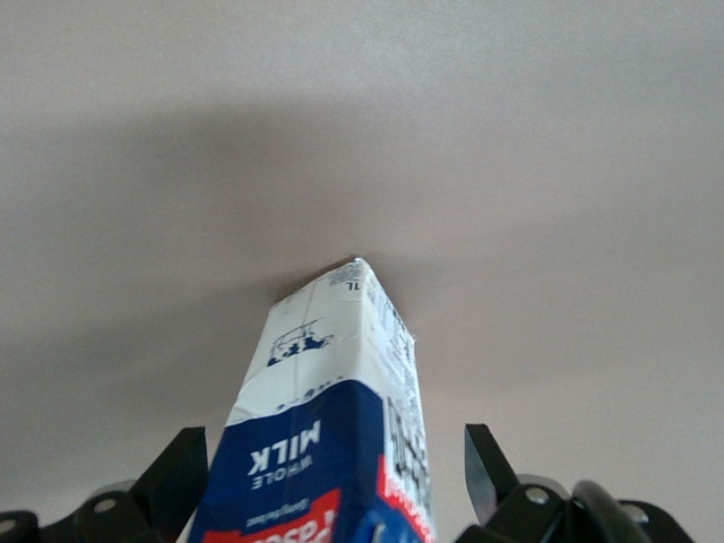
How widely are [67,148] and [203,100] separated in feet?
0.263

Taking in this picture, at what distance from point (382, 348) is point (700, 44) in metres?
0.254

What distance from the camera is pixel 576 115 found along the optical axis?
260 mm

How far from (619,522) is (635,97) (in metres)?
0.253

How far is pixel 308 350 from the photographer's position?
20.0cm

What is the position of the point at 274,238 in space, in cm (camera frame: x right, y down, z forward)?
(-5.6, -2.2, 27.0)

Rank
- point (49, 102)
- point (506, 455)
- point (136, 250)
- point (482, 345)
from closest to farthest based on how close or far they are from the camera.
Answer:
point (49, 102), point (136, 250), point (482, 345), point (506, 455)

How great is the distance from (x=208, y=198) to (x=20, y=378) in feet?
0.592

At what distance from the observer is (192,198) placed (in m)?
0.255

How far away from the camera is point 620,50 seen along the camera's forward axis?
0.248 meters

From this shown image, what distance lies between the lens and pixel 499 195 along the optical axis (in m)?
0.274

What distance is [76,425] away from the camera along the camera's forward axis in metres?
0.306

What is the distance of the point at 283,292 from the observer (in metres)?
0.284

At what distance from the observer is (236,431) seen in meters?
0.167

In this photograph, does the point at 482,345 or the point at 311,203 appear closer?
the point at 311,203

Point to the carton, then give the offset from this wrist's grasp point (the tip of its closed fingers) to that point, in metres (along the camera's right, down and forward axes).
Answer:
(327, 441), offset (-0.001, -0.007, -0.026)

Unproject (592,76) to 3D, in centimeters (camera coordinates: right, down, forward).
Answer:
(13.2, -11.4, 25.2)

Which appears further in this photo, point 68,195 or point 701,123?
point 701,123
